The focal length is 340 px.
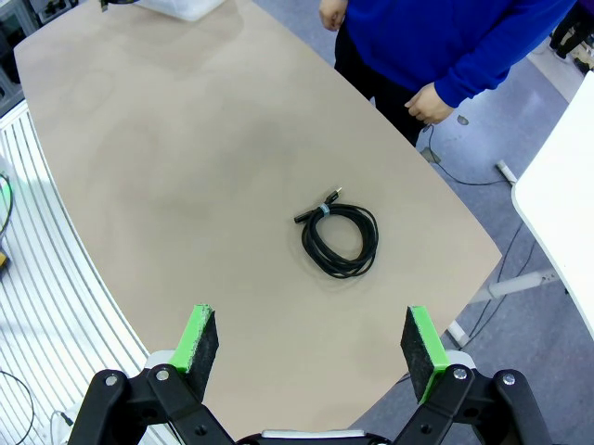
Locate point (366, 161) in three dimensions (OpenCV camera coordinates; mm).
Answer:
(126, -126, 603)

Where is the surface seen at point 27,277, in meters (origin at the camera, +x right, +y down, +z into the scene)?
(-0.607, 0.107, 0.573)

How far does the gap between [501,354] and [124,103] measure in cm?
186.2

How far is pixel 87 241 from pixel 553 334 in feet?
7.21

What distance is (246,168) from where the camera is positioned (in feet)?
1.85

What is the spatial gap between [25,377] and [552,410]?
2.39m

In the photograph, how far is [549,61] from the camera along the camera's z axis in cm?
232.0

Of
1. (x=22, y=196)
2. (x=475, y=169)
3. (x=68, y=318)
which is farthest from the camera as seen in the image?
(x=475, y=169)

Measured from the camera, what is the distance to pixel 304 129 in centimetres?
60.5

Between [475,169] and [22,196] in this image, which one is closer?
[22,196]

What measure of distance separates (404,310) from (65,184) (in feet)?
2.09

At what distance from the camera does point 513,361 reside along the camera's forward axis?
1422 millimetres

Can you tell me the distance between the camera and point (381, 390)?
47.9cm

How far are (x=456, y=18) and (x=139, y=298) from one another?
2.579 ft

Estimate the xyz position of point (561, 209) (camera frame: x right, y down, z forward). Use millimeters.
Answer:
(665, -53, 662)

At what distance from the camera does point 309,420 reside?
0.45 meters

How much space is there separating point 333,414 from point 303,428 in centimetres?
5.2

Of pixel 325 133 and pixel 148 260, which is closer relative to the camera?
pixel 148 260

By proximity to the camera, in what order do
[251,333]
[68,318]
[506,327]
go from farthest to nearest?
[506,327] > [68,318] > [251,333]

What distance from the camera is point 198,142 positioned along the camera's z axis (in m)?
0.57

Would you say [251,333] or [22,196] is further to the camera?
[22,196]

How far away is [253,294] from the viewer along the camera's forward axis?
19.70 inches

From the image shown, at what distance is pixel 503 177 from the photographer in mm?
1799
